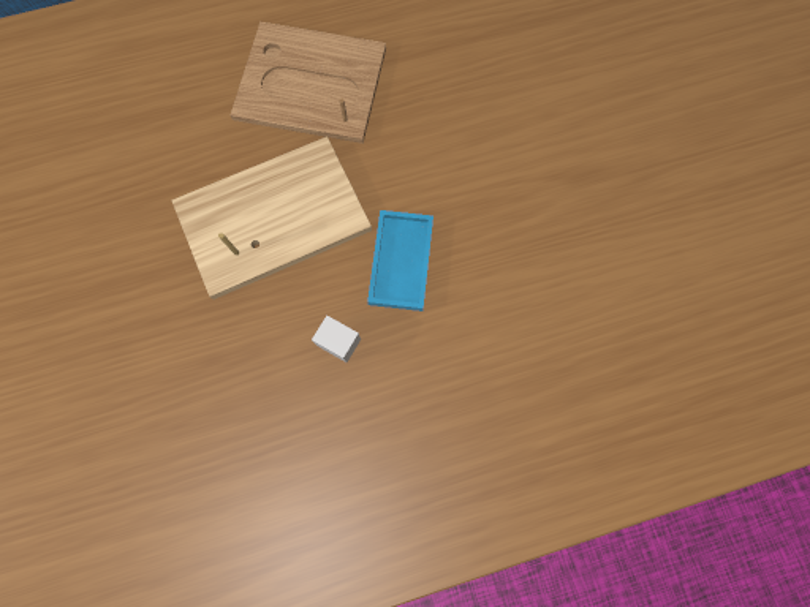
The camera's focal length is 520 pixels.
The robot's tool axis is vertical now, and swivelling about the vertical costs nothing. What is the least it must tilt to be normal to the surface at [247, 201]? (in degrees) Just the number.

0

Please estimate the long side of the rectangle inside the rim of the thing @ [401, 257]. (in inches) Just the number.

3.7

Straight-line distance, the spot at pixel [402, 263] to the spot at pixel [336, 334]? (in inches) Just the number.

4.4

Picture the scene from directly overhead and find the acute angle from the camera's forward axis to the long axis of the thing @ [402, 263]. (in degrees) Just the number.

6

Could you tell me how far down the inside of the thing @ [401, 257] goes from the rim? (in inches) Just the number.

0.3

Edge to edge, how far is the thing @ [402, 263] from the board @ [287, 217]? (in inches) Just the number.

0.3

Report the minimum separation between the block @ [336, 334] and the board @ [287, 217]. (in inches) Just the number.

3.0

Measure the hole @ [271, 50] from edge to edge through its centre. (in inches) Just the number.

0.8

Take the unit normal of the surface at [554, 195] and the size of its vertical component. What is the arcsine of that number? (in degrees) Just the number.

90

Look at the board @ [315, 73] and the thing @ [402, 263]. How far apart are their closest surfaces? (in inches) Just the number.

3.6

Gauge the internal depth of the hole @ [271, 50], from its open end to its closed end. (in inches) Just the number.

0.3

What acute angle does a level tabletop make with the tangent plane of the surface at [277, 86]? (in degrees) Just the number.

0

